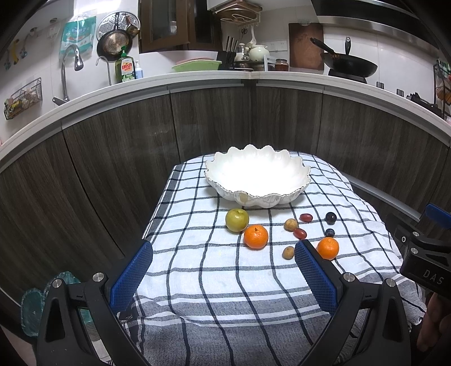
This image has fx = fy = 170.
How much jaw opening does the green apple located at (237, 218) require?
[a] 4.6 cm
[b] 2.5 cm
a
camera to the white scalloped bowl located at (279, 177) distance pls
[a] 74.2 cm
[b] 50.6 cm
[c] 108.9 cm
b
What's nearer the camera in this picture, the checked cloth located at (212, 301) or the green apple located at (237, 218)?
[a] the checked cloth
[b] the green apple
a
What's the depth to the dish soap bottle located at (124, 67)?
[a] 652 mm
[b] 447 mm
a
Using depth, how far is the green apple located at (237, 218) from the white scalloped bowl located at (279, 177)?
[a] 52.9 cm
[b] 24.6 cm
b
